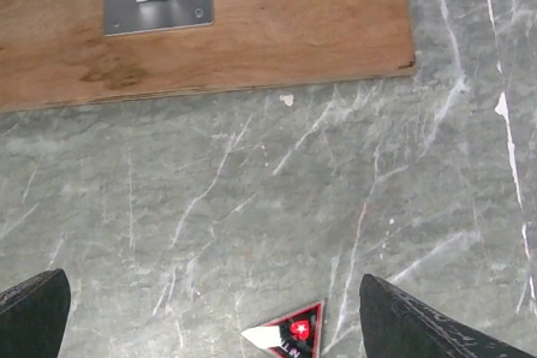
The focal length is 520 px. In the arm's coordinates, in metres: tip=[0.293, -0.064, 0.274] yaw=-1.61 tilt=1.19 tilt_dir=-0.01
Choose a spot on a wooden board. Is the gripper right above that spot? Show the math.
Wooden board: at (310, 1)
Spot straight below the gripper: (248, 349)
Error right in the picture ≈ 0.055 m
Error up in the picture ≈ 0.297 m
Picture right, in the arm's axes = (cos(yaw), sin(yaw)) = (cos(-1.61), sin(-1.61)) = (-0.039, -0.999)
Picture up, in the arm's axes = (-sin(yaw), cos(yaw)) = (0.999, -0.039)
Move = error right * picture right + error up * picture up = 0.055 * (-0.039, -0.999) + 0.297 * (0.999, -0.039) = (0.295, -0.067) m
New position = tip + move = (0.293, -0.064) + (0.295, -0.067) = (0.588, -0.131) m
Distance to move = sqrt(0.295^2 + (-0.067)^2) = 0.303 m
Lined up (within 0.02 m)? 0.303 >= 0.02, so no
